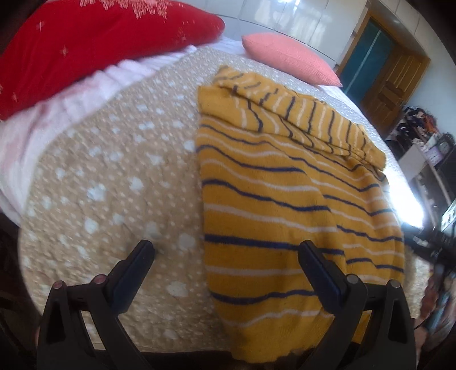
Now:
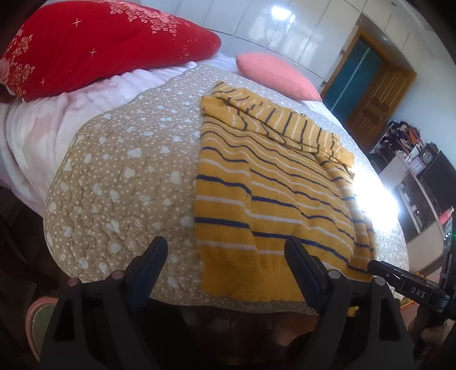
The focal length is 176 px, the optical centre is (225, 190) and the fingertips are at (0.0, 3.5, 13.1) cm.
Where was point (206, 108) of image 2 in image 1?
[205, 104]
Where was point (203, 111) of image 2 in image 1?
[201, 108]
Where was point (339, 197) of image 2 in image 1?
[369, 212]
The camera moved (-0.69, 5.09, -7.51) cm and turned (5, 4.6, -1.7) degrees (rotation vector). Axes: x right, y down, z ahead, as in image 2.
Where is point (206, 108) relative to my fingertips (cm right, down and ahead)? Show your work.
Match in image 1: (205, 104)
Lens distortion: small
With the camera's turn undone = (205, 104) rotated by (-5, -4.6, 1.7) degrees = (194, 121)
Disparity in y = 121 - 108 = 13 px
Pixels from centre = 121 - 190 = -69 px
Depth = (focal length · move down - pixels from centre · move ahead) / disparity = (176 · 5.09 - (-69) · (-7.51)) / 13 = (895.84 - 518.19) / 13 = 377.65 / 13 = 29.0 cm
Right of the camera ≈ -3.5 cm
Down from the camera ≈ -14.9 cm
Offset = (right, down, depth) - fingertips = (-3.5, -14.9, 29.0) - (0.0, 3.5, 13.1) = (-3.5, -18.4, 15.9) cm
Is that point where the fingertips would close? no
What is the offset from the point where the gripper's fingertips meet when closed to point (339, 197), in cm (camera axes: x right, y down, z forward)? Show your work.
Match in image 1: (369, 212)
Lens distortion: too large to triangulate
Depth by eye ≈ 26.7 cm
Right of the camera ≈ 20.5 cm
Down from the camera ≈ 1.2 cm
Offset = (right, down, depth) - fingertips = (20.5, 1.2, 26.7) - (0.0, 3.5, 13.1) = (20.5, -2.3, 13.6) cm
Is that point where the fingertips would close? no
